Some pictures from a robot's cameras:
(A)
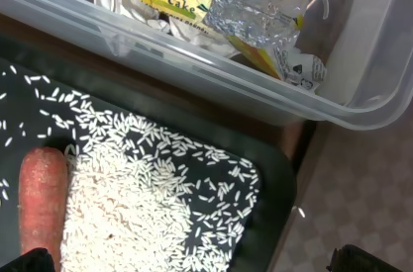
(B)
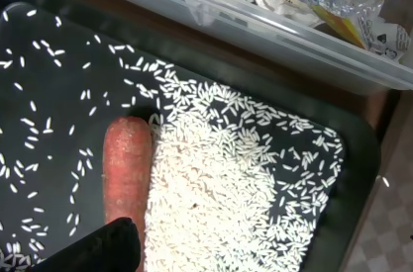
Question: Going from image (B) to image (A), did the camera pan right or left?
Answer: Right

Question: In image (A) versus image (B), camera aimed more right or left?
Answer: Right

